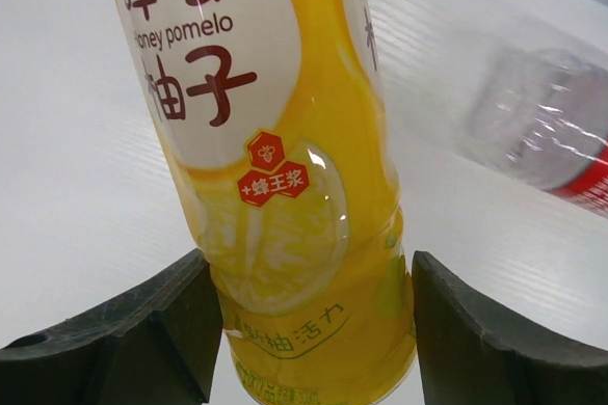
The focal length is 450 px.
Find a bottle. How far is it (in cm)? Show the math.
Position in the image: (302, 214)
Edge pixels: (179, 194), (387, 152)
Size in pixels = sqrt((387 - 179)^2 + (194 - 152)^2) = 212 px
Real size ≈ 5.0 cm
Depth = focal length * real size / size in pixels = 450 * 5.0 / 212 = 10.6 cm
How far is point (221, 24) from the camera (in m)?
0.085
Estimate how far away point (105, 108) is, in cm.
24.0
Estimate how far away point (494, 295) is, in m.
0.291
